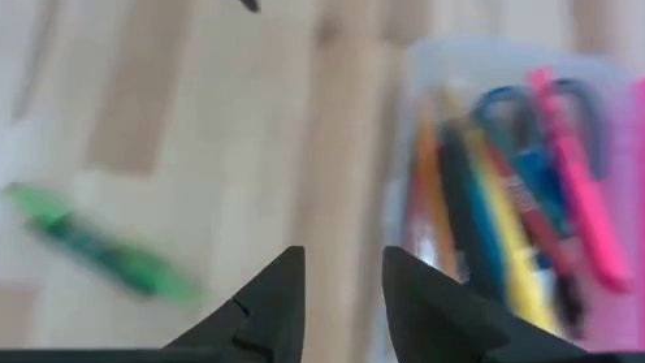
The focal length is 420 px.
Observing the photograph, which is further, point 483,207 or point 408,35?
point 408,35

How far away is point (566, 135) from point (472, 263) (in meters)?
0.093

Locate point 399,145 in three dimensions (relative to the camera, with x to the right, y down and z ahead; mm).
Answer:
(50, -23, 275)

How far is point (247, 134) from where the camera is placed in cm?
27.0

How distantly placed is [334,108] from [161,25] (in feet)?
0.438

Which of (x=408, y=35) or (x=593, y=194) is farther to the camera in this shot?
(x=408, y=35)

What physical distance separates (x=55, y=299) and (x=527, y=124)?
0.301m

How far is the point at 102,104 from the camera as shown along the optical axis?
0.270m

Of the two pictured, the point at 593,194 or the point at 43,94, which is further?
the point at 43,94

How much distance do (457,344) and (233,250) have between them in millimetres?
199

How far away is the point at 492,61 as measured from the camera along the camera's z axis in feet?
0.968

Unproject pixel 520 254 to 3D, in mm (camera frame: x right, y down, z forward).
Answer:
(108, 40, 233)

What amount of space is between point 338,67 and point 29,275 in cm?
23.1

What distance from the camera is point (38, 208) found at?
0.246 meters

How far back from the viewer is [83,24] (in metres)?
0.285

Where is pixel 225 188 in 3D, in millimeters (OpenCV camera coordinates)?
(-60, 4, 260)

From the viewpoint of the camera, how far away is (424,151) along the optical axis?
0.267 m

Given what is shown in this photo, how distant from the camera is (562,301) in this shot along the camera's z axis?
244 millimetres

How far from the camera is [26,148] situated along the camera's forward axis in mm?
259

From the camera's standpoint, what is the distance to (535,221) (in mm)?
237

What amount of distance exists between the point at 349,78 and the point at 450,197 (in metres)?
0.103
